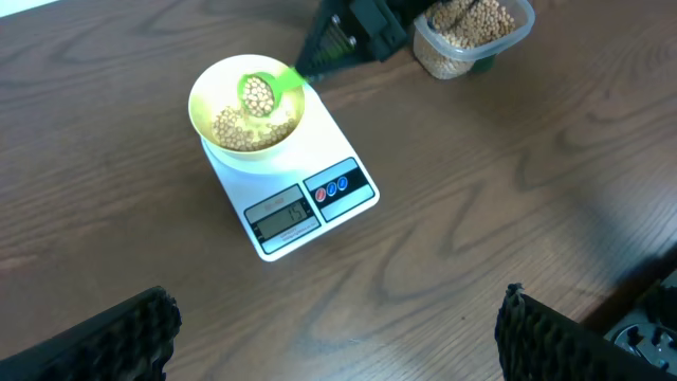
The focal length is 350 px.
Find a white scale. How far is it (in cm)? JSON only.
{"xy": [299, 192], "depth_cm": 38.4}
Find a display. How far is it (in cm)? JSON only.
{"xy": [290, 215], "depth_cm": 37.5}
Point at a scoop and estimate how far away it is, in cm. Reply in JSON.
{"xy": [271, 79], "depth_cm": 35.8}
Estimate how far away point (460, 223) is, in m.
0.411
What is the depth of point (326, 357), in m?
0.342
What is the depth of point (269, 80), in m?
0.357
